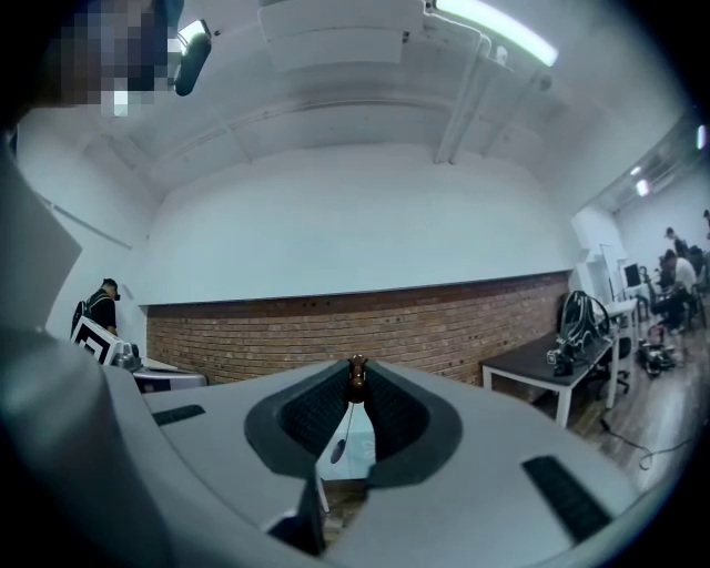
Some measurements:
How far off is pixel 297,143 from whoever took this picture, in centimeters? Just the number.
147.6
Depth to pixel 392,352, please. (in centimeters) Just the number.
118.0
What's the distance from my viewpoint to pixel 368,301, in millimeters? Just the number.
1280
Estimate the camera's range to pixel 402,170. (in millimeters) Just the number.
1433
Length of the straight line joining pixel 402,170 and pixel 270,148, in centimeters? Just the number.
147.2
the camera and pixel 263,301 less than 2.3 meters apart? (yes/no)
yes
